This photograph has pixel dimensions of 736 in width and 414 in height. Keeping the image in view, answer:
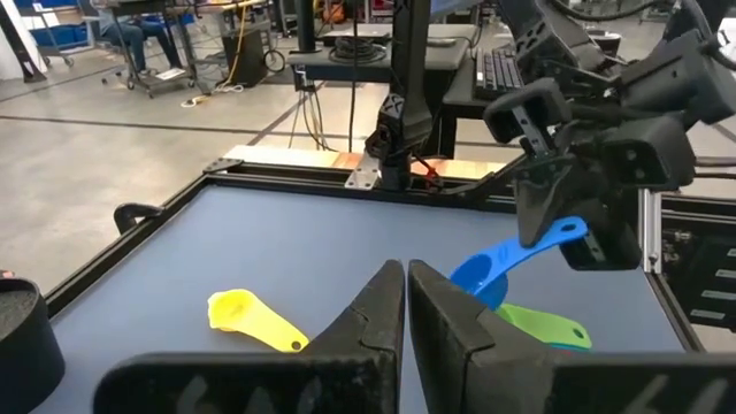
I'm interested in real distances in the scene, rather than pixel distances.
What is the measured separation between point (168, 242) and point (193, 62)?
4799mm

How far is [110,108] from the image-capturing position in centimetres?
402.3

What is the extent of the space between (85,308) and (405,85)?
1.701ft

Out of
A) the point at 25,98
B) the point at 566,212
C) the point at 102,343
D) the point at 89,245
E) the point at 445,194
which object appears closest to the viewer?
the point at 566,212

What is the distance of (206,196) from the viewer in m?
0.686

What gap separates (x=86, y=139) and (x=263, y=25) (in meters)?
2.421

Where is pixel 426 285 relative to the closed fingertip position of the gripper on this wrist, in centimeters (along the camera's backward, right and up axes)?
(2.4, 0.3, 0.2)

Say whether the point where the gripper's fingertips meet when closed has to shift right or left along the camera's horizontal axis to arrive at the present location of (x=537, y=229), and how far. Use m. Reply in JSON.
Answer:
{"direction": "right", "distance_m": 0.116}

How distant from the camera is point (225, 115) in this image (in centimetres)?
369.9

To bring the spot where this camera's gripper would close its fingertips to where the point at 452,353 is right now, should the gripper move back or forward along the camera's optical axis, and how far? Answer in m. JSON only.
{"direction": "back", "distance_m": 0.045}

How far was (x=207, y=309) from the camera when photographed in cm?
46.0

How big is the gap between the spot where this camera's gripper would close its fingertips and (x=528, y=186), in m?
0.243

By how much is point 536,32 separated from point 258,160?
0.588 meters

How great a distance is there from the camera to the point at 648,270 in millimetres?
481

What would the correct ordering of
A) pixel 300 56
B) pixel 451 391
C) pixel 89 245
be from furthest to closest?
pixel 89 245 > pixel 300 56 > pixel 451 391

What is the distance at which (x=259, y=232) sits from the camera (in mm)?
589

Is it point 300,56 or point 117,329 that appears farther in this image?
point 300,56

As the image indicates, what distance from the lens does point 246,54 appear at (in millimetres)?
4434

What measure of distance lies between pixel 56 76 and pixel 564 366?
7.152m

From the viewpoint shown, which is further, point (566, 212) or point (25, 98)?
point (25, 98)

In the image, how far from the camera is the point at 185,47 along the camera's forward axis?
177.54 inches

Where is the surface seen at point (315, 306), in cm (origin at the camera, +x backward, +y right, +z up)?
(-45.8, -6.8, -11.8)

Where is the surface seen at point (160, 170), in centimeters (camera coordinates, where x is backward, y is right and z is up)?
(-275.0, -156.7, 29.5)

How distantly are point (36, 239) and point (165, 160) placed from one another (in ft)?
3.333

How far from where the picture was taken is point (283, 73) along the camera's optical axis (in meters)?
4.735

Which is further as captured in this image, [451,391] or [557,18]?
[557,18]

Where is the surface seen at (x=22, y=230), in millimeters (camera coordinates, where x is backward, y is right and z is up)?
(-2189, -2072, -120)
